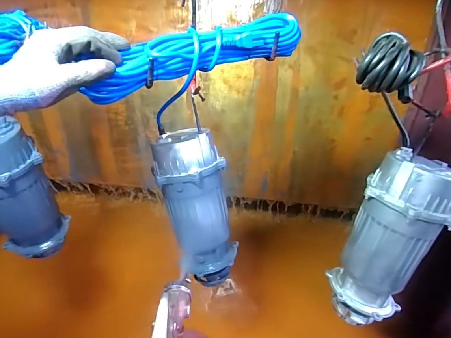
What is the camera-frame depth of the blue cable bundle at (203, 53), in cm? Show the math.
Edges: (80, 88), (300, 30)
Actual size across the line of sight ≈ 34.9 cm
Size in the image = √((300 - 80)² + (88 - 30)²) = 228 px
Focal length ≈ 300 px
Distance from the camera = focal length × actual size / size in the image = 300 × 34.9 / 228 = 45.9 cm
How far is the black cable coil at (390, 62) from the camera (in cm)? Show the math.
Edges: (406, 38), (362, 89)
Actual size across the line of sight ≈ 8.6 cm
Size in the image = √((406 - 362)² + (89 - 38)²) = 67 px
Distance from the camera = focal length × actual size / size in the image = 300 × 8.6 / 67 = 38.5 cm
